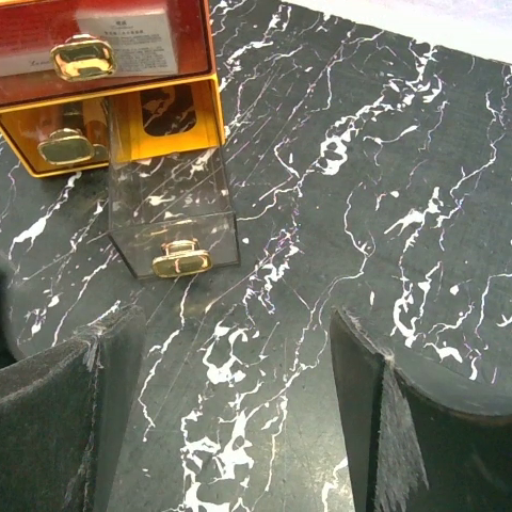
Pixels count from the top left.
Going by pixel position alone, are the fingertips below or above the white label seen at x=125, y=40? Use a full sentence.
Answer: In the photo, the fingertips are below the white label seen at x=125, y=40.
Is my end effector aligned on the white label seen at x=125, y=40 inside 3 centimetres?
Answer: No
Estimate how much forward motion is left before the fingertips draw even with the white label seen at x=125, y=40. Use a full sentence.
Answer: To be level with the white label seen at x=125, y=40, the gripper must still advance 8.7 inches.
